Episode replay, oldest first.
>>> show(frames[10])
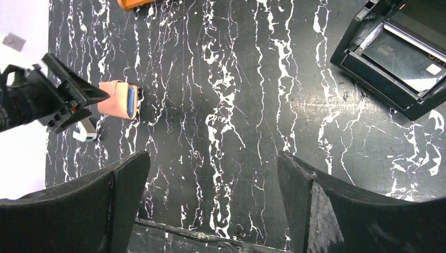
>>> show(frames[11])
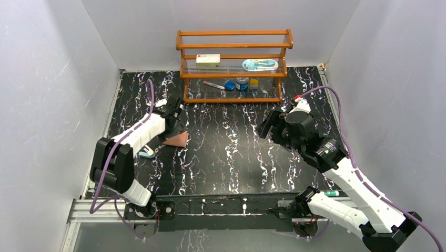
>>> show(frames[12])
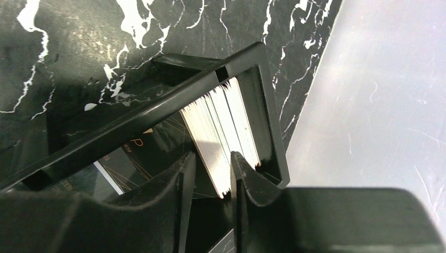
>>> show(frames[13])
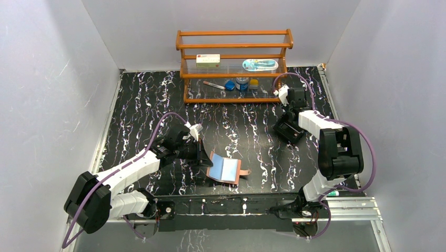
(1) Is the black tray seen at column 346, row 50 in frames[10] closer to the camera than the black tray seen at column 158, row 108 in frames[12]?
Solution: no
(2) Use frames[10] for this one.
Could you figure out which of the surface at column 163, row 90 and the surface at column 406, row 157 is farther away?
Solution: surface at column 163, row 90
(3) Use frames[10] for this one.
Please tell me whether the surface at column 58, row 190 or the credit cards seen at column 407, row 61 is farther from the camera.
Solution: credit cards seen at column 407, row 61
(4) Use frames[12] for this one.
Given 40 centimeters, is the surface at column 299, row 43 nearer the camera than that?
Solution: yes
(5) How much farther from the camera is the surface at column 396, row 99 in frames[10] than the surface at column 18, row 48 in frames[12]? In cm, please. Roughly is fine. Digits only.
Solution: 14
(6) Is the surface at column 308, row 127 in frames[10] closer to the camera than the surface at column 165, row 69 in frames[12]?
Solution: no
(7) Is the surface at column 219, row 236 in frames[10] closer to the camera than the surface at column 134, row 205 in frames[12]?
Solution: no
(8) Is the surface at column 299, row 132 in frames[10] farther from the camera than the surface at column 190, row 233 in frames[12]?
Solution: yes
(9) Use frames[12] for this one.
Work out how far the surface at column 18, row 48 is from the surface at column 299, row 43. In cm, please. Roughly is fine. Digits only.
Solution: 25
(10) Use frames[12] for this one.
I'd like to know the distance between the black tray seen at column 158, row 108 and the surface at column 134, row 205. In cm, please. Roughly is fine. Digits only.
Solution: 5
